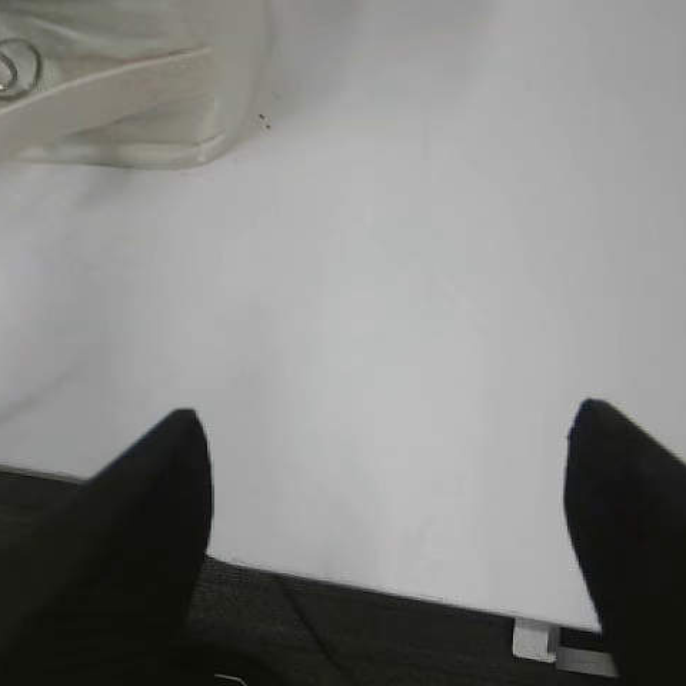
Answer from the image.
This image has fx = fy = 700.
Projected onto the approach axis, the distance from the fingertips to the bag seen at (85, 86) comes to 9.3in.
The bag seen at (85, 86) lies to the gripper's left.
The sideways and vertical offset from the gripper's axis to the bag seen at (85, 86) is 5.3in left and 1.4in up.
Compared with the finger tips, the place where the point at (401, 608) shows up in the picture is lower.
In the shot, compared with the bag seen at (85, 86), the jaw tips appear lower.
